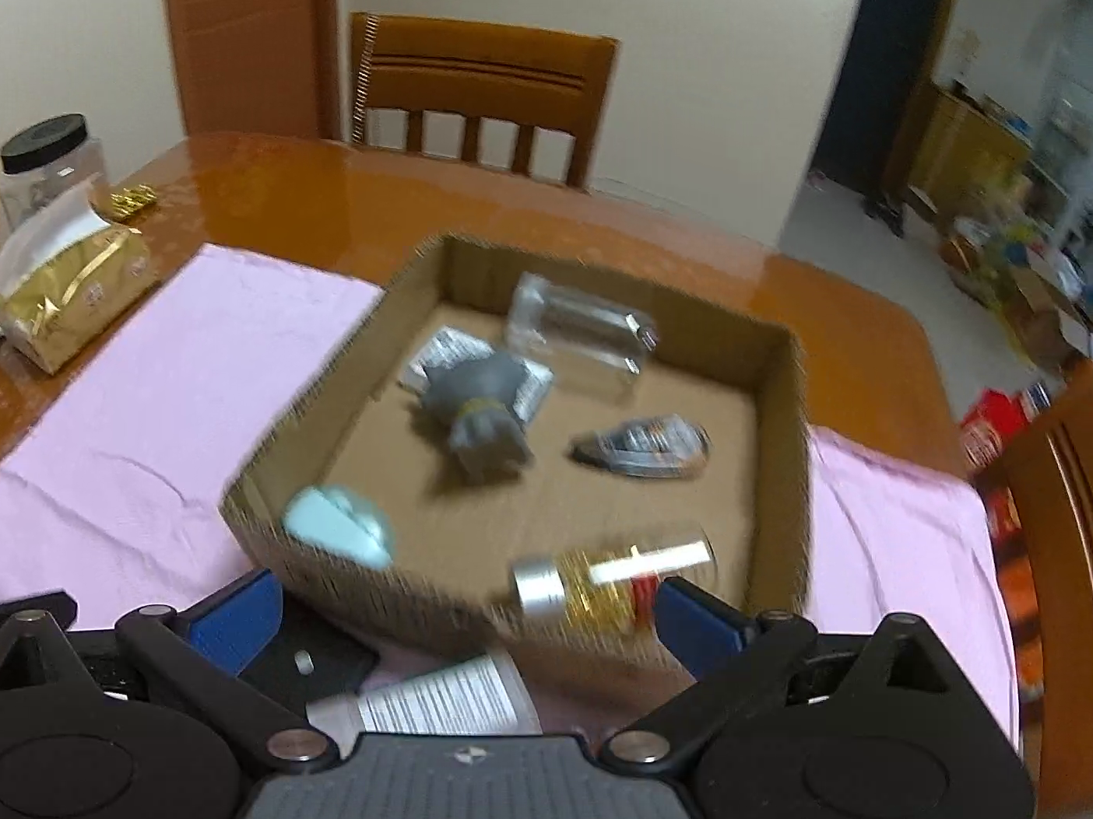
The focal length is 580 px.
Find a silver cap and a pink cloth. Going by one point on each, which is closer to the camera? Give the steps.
Silver cap: at (539, 585), depth: about 24.0 cm
Pink cloth: at (102, 508), depth: about 30.4 cm
Depths: 24.0 < 30.4
Answer: silver cap
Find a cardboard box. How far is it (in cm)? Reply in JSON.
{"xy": [729, 371], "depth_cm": 37.5}
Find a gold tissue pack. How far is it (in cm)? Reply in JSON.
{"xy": [68, 269], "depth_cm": 36.1}
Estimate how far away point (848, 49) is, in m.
2.241
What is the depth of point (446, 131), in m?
1.878
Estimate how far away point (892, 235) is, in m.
2.352
